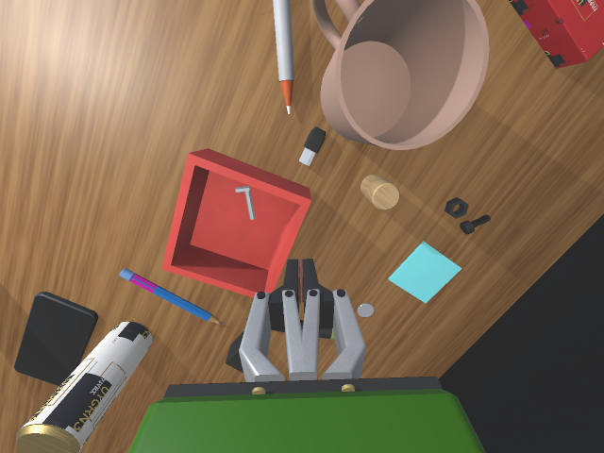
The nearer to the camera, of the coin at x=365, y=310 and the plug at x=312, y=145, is the plug.
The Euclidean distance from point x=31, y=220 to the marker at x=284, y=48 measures 33 centimetres.
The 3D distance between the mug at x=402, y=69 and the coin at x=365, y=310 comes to 28 centimetres.
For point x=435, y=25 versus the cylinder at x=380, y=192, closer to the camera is point x=435, y=25.
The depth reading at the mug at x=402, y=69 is 24 centimetres.
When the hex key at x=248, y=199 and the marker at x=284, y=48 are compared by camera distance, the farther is the hex key.
